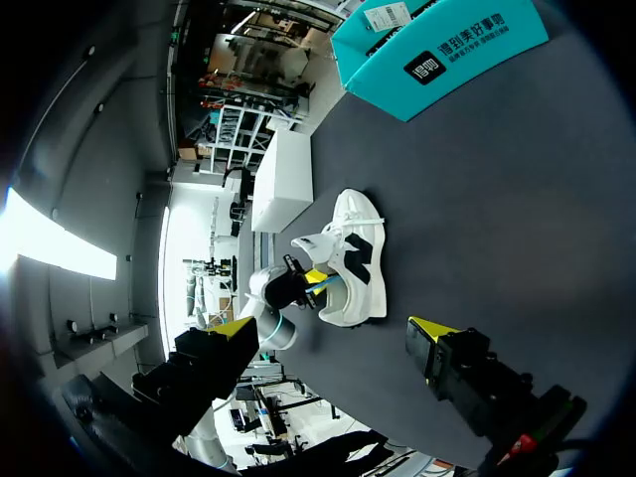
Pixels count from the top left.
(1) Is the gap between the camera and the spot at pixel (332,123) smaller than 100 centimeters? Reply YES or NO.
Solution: YES
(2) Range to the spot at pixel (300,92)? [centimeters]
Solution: The camera sees the spot at pixel (300,92) at a depth of 299.6 centimeters.
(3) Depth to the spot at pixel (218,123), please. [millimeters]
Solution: Measured from the camera, the spot at pixel (218,123) is 2786 millimeters away.
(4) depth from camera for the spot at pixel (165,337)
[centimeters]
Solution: Looking through the camera, the spot at pixel (165,337) is about 323.5 centimeters away.
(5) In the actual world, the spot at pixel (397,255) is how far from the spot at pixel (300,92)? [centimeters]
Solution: As the crow flies, the spot at pixel (397,255) to the spot at pixel (300,92) is 385.7 centimeters.
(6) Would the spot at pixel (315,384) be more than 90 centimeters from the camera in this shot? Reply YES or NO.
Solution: NO
